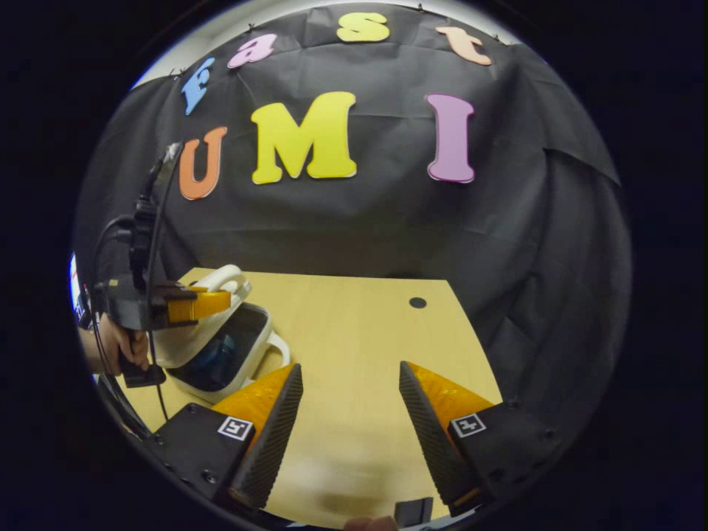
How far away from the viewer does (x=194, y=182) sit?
761 mm

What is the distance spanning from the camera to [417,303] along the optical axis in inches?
28.17

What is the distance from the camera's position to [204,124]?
0.664 meters

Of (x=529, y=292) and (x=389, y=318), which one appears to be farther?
(x=529, y=292)

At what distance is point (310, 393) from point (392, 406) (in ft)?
0.537

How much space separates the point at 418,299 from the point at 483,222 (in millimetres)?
399

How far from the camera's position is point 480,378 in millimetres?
423

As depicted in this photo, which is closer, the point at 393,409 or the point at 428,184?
the point at 393,409

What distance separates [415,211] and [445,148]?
0.869ft

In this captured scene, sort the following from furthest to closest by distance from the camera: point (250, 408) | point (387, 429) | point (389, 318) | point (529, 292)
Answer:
1. point (529, 292)
2. point (389, 318)
3. point (387, 429)
4. point (250, 408)

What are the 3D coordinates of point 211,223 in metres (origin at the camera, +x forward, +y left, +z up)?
(0.815, 0.548, 0.198)

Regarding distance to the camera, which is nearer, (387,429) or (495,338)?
(387,429)

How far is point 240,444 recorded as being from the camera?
2.10 inches

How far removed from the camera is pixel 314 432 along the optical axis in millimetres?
324

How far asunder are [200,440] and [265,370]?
1.495 ft

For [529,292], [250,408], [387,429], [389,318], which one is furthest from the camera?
[529,292]

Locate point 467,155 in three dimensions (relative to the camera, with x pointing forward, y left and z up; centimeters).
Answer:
(66.9, -37.4, 42.0)

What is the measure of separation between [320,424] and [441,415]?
37.1 centimetres

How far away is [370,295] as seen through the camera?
752 millimetres

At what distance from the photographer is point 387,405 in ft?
1.262

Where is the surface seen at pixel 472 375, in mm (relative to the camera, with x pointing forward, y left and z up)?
(436, -265, -264)

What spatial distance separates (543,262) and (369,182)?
84.4 cm

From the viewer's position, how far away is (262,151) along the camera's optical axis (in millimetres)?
711
